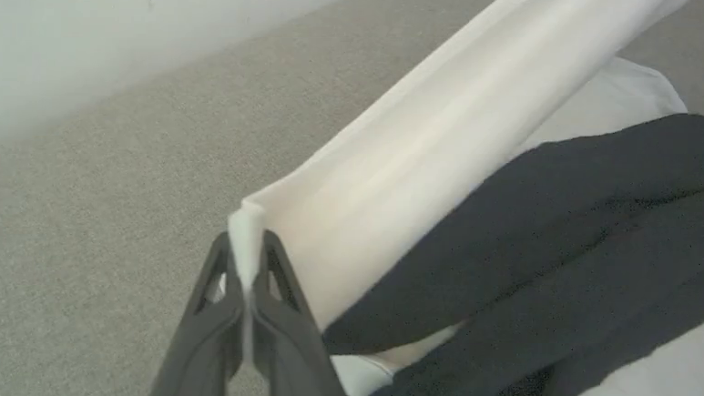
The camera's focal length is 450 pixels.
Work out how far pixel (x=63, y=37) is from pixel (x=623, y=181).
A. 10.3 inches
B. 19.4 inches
B

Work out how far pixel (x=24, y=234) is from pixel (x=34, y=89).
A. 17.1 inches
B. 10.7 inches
B

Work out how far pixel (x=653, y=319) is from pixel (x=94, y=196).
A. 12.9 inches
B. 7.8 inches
A

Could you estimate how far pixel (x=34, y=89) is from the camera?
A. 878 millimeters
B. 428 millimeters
B

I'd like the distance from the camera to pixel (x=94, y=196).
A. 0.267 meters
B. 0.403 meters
A

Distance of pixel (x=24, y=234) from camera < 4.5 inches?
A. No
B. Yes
A

